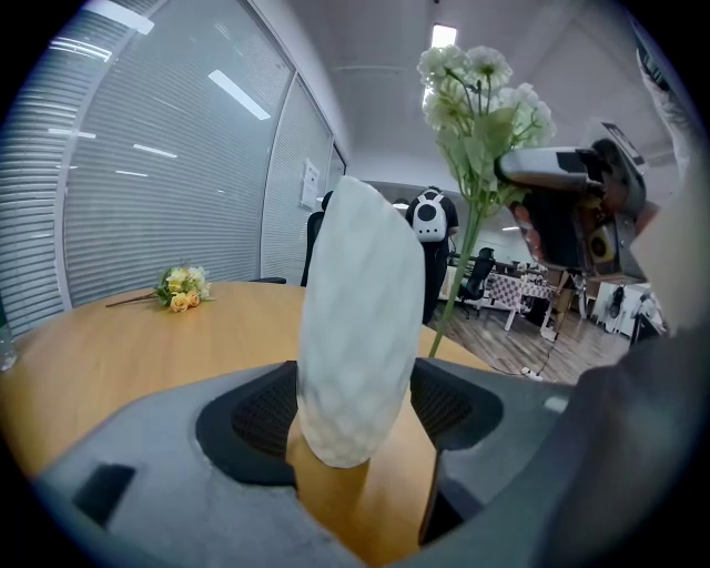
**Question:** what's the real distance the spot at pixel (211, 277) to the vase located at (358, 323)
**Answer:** ~107.0 cm

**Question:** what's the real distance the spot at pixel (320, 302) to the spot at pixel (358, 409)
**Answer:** ~5.6 cm

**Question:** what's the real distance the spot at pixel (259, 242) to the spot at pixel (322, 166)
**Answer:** ~137.7 cm

